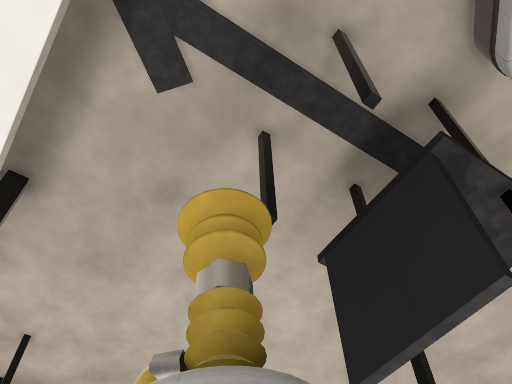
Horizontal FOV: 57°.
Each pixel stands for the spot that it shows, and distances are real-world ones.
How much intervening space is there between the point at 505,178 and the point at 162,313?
1452mm

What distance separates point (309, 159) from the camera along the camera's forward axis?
1.569 metres

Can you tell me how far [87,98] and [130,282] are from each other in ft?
2.614

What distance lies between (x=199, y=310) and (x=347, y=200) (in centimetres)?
161.0

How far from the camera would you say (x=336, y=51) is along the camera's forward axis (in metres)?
1.357

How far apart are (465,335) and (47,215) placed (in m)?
1.838

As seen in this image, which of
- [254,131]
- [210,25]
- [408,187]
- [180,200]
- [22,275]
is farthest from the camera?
[22,275]

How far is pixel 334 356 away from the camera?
2.204m

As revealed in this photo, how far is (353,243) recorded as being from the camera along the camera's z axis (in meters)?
1.086

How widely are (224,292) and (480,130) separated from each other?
1611 mm

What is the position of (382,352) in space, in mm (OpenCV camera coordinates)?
(228, 290, 851)

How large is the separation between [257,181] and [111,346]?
43.79 inches

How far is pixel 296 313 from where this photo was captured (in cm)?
202.1

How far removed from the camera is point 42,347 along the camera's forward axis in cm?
212.7

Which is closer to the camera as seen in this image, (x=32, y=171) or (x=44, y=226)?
(x=32, y=171)

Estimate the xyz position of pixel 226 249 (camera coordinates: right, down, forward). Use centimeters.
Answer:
(-0.7, 1.3, 10.8)

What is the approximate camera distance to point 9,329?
6.727 feet

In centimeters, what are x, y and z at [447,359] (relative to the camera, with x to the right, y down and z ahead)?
(90.7, 79.3, 223.3)

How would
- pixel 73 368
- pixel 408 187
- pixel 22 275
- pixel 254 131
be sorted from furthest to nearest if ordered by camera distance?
pixel 73 368 → pixel 22 275 → pixel 254 131 → pixel 408 187

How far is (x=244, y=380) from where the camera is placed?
0.067m

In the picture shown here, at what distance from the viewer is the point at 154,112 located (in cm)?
146.0

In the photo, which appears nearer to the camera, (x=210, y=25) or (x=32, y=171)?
(x=210, y=25)

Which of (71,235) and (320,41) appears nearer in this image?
(320,41)
